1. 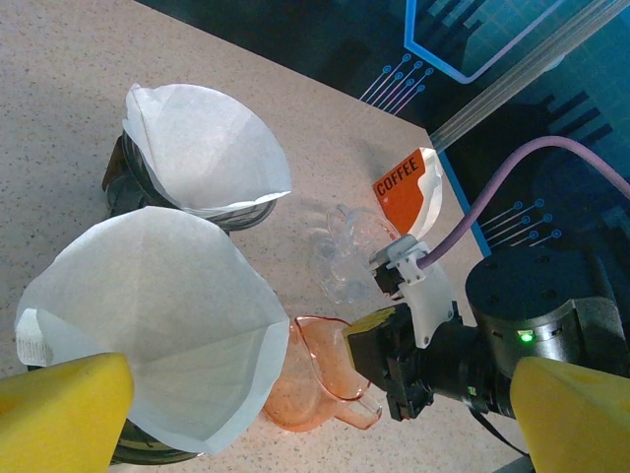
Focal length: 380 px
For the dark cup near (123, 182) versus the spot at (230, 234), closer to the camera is the dark cup near (123, 182).
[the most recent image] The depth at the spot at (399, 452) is 44 cm.
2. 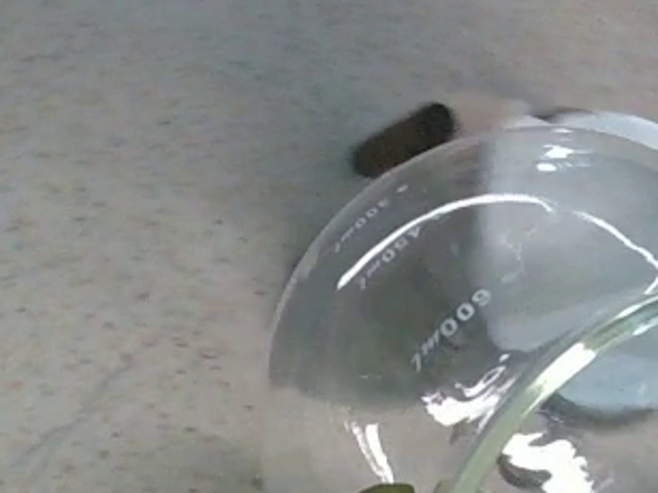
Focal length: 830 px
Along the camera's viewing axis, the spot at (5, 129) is 37 cm out.
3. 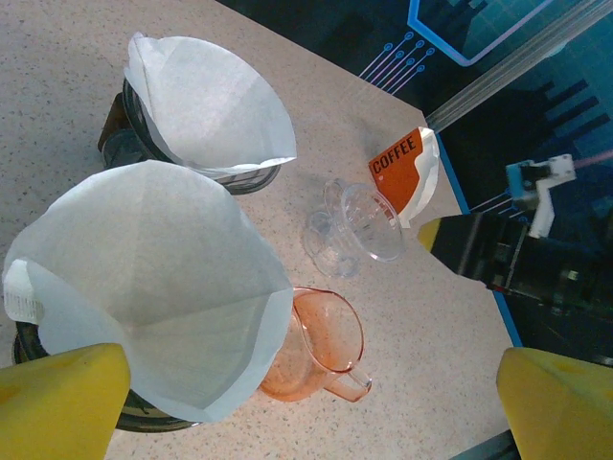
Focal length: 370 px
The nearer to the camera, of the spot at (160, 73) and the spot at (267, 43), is the spot at (160, 73).
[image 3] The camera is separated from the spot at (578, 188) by 71 cm.
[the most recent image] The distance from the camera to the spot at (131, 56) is 20 cm.
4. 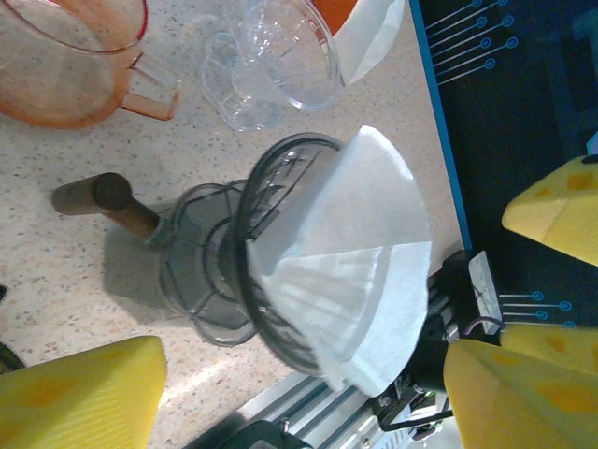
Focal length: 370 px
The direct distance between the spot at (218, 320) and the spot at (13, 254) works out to 14 cm.
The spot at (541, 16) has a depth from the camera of 58 cm.
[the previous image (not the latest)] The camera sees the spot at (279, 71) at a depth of 62 cm.
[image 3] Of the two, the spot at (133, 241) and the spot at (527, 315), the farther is the spot at (527, 315).
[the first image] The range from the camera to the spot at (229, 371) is 19 cm.
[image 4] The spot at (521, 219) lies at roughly 16 cm from the camera.
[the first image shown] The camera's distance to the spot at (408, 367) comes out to 28 cm.
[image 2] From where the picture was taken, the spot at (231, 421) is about 38 cm away.
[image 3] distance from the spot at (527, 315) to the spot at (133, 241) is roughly 81 cm
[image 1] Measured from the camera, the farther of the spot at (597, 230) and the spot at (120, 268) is the spot at (597, 230).
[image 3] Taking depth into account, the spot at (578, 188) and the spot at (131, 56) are 81 cm apart.
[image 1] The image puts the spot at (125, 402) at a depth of 9 cm.
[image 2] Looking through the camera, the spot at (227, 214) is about 40 cm away.
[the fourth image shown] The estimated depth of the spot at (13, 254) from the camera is 22 cm.
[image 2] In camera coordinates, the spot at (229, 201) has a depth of 40 cm.
